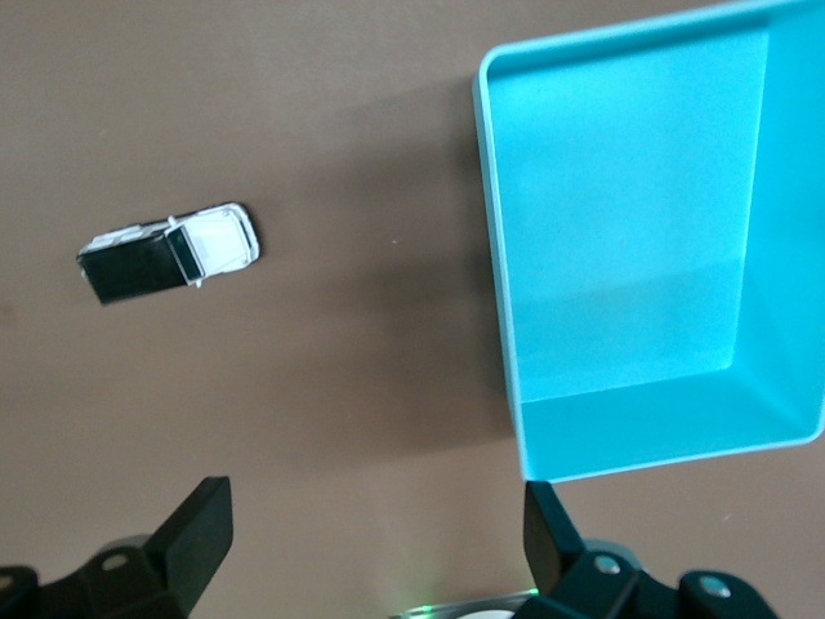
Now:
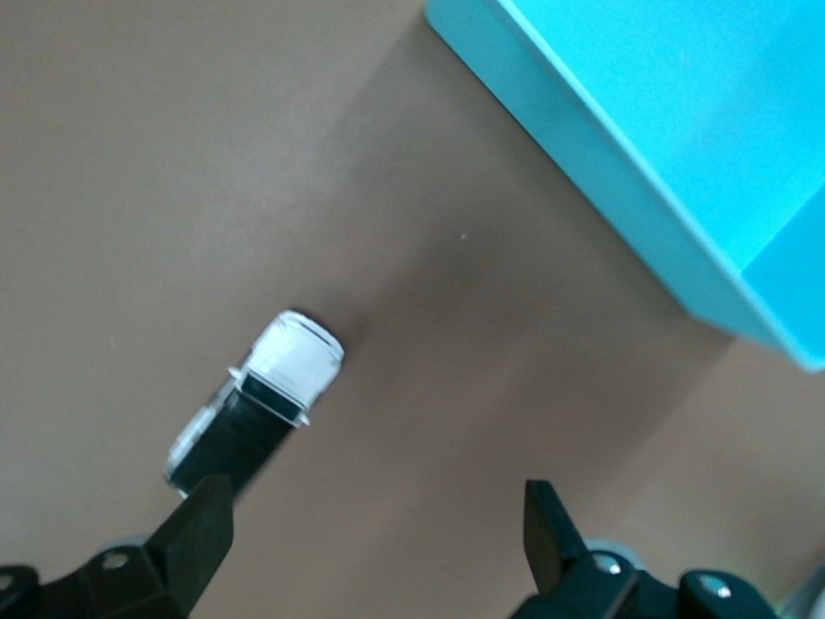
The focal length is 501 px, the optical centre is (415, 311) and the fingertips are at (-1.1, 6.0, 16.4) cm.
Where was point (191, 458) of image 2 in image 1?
[104, 253]
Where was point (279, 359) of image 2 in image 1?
[208, 233]
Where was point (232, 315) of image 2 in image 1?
[199, 178]
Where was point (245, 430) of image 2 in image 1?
[153, 262]
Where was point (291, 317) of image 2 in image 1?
[237, 212]
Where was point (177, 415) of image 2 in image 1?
[116, 216]
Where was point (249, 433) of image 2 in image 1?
[154, 266]
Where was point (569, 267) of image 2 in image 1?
[450, 313]
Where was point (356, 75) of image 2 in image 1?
[398, 82]
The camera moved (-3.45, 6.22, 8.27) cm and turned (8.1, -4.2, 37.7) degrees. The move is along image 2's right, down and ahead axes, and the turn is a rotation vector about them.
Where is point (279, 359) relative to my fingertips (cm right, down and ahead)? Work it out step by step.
In image 1: (208, 233)
Lens distortion: small
With the camera's turn undone = (208, 233) rotated by (-8.1, 4.2, -37.7) degrees = (264, 428)
Disparity in y = 428 − 359 = 69 px
Pixels from centre = 428 − 311 = 117 px
Depth = (focal length × move down − pixels from centre × move ahead) / disparity = (501 × 6.22 − 117 × 8.27) / 69 = (3116.22 − 967.59) / 69 = 2148.63 / 69 = 31.1 cm
Right of the camera = (x − centre x) × depth / focal length = (279 − 415) × 31.1 / 501 = -8.4 cm
Down from the camera = (y − centre y) × depth / focal length = (359 − 311) × 31.1 / 501 = 3.0 cm
Offset = (right, down, depth) − fingertips = (-8.4, 3.0, 31.1) − (-1.1, 6.0, 16.4) = (-7.3, -3.0, 14.7) cm
Between the fingers? no
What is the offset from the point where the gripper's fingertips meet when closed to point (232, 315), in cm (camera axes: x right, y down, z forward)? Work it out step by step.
In image 1: (199, 178)
Lens distortion: small
With the camera's turn undone = (199, 178) rotated by (-8.1, 4.2, -37.7) degrees = (228, 390)
Disparity in y = 390 − 315 = 75 px
Pixels from centre = 390 − 311 = 79 px
Depth = (focal length × move down − pixels from centre × move ahead) / disparity = (501 × 6.22 − 79 × 8.27) / 75 = (3116.22 − 653.33) / 75 = 2462.89 / 75 = 32.8 cm
Right of the camera = (x − centre x) × depth / focal length = (232 − 415) × 32.8 / 501 = -12.0 cm
Down from the camera = (y − centre y) × depth / focal length = (315 − 311) × 32.8 / 501 = 0.3 cm
Offset = (right, down, depth) − fingertips = (-12.0, 0.3, 32.8) − (-1.1, 6.0, 16.4) = (-10.9, -5.7, 16.4) cm
Between the fingers? no
